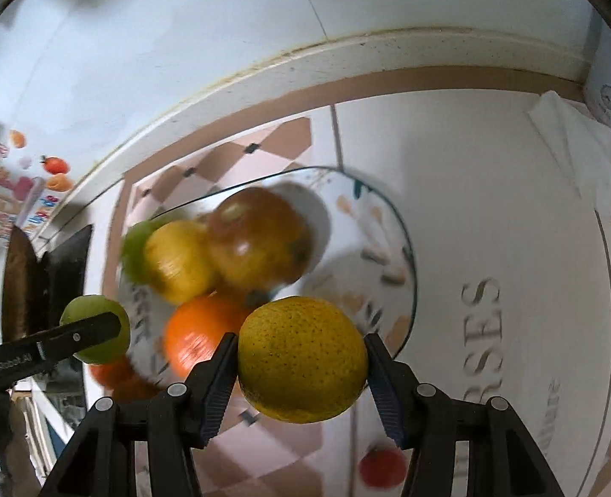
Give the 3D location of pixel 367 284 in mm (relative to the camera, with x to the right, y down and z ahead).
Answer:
(38, 21, 156)

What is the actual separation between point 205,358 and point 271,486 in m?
0.131

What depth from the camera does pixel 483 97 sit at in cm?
16.9

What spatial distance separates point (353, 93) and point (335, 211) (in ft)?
0.430

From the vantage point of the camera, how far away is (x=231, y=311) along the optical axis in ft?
0.497

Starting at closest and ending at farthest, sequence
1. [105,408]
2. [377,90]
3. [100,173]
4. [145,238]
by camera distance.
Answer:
[105,408]
[145,238]
[377,90]
[100,173]

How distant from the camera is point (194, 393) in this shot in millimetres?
65

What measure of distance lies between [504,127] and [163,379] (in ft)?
1.176

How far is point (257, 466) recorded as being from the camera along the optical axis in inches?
6.02

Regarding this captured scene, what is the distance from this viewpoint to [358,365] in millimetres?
87

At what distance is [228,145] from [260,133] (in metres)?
0.038

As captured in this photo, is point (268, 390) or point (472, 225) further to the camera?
point (472, 225)

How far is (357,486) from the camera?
125mm

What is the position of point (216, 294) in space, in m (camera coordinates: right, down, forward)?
(-0.058, 0.030, 0.163)

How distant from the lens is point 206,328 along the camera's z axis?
0.138 metres

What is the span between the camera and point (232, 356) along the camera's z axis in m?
0.089

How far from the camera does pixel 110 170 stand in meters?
0.311

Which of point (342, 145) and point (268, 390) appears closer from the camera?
point (268, 390)

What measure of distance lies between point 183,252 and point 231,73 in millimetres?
194

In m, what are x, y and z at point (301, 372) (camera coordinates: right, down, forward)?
(-0.001, 0.041, 0.082)

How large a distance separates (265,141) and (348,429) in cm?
24.8

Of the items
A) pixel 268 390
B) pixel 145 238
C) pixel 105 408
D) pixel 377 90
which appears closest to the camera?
pixel 105 408

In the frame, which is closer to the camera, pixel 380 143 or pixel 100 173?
pixel 380 143
